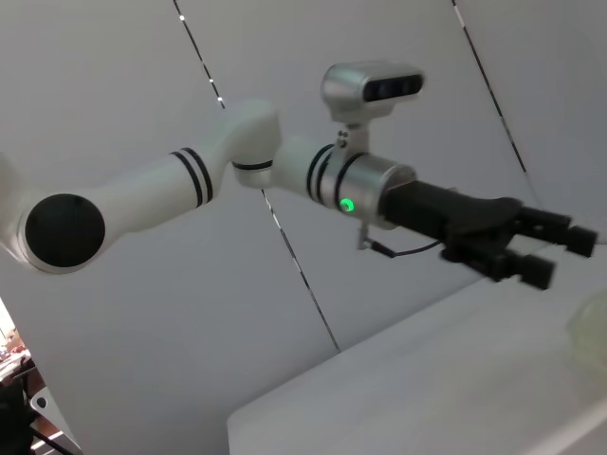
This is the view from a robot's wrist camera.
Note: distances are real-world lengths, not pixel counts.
[INFO] distance from the spot at pixel column 239, row 189 to the spot at pixel column 264, row 307: 19cm
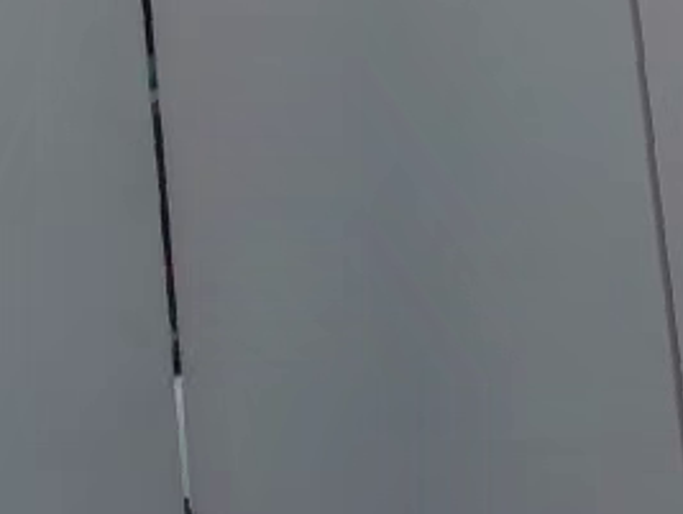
[INFO] distance from the spot at pixel column 65, row 453 to the spot at pixel column 257, row 14: 25cm
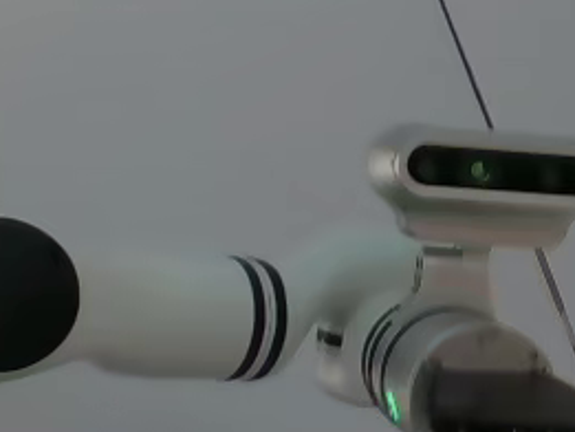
[INFO] distance from the spot at pixel column 159, row 76 to the spot at pixel column 102, row 214: 10cm
